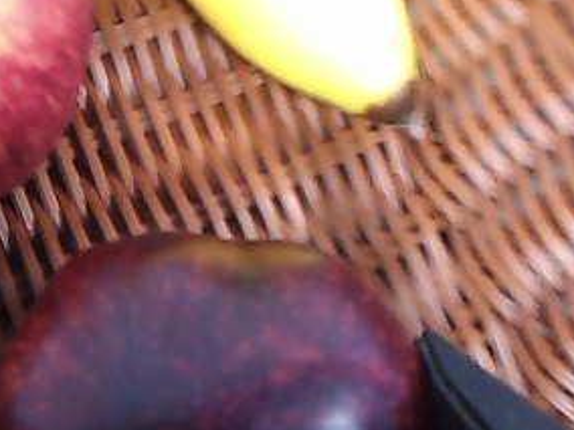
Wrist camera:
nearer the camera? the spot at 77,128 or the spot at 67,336 The spot at 67,336
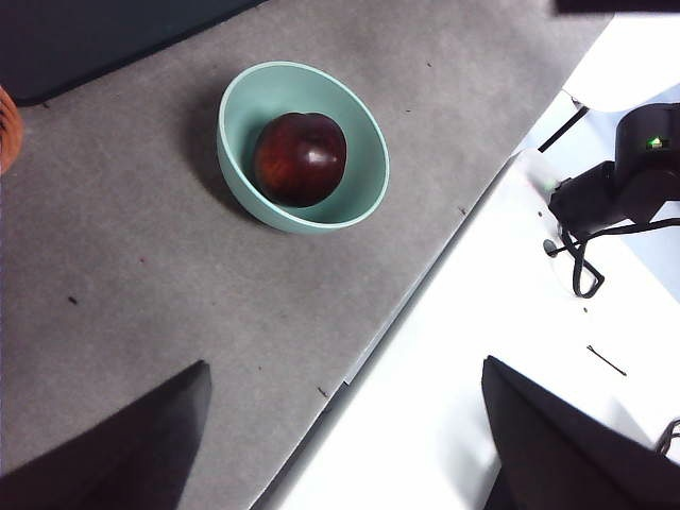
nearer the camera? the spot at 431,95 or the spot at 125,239 The spot at 125,239
